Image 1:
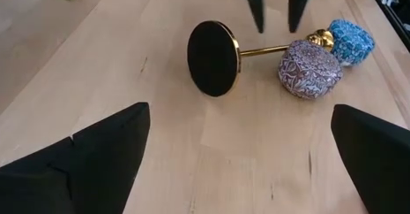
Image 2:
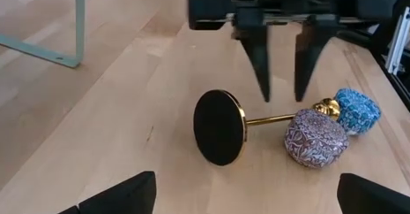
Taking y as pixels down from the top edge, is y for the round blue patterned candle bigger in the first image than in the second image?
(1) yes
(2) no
(2)
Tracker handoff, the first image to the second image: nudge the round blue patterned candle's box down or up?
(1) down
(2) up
(1)
